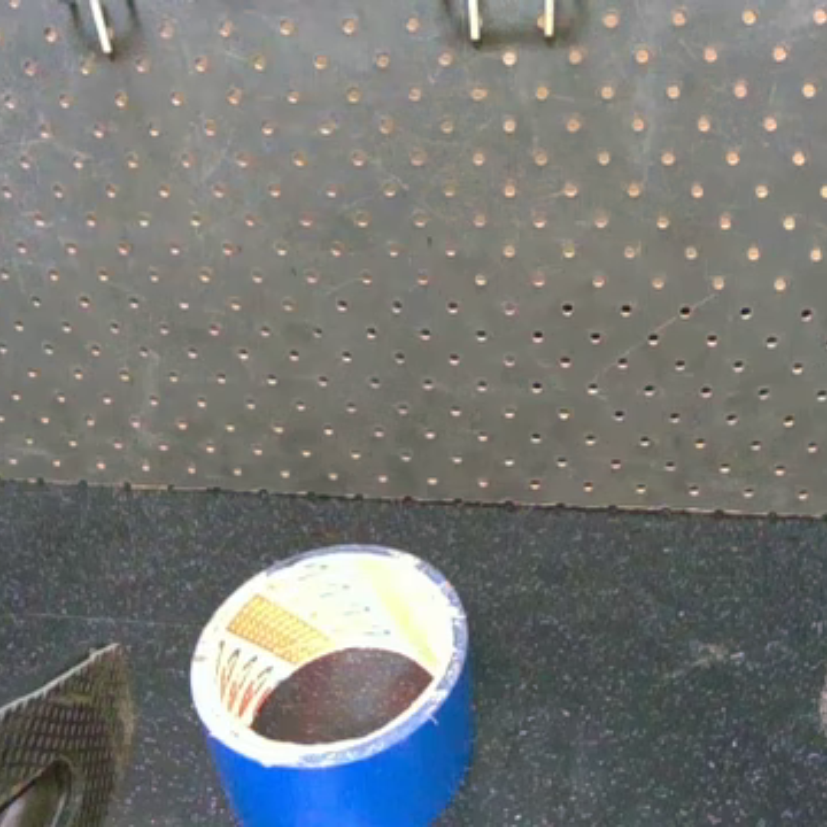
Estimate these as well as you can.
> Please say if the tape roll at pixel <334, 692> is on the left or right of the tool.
Left
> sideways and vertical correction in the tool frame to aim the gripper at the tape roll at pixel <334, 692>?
Left: 5.7 cm, down: 15.1 cm
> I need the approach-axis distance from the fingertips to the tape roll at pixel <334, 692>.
About 12.7 cm
